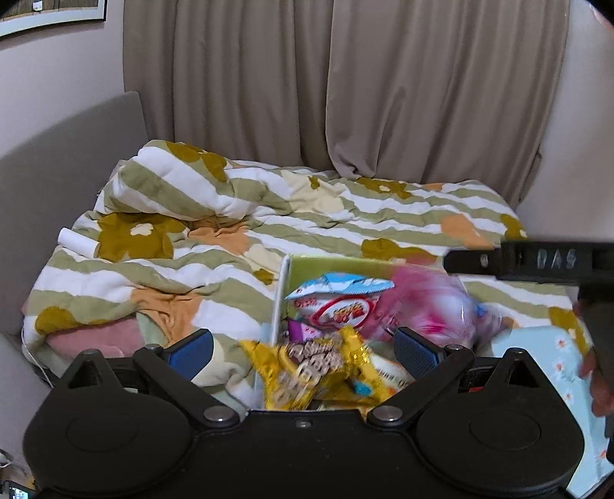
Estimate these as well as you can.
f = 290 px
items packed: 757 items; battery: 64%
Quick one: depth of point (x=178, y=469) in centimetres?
4 cm.
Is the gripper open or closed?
Open
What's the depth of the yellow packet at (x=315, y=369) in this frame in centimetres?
20 cm.
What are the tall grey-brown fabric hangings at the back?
Curtains
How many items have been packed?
757 items
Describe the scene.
A box of colourful snack packets sits in front of a bed with rumpled striped, floral bedding. Grey-brown curtains hang behind the bed, and black gripper parts fill the bottom of the view. Part of a hand and a dark device show at the right edge.
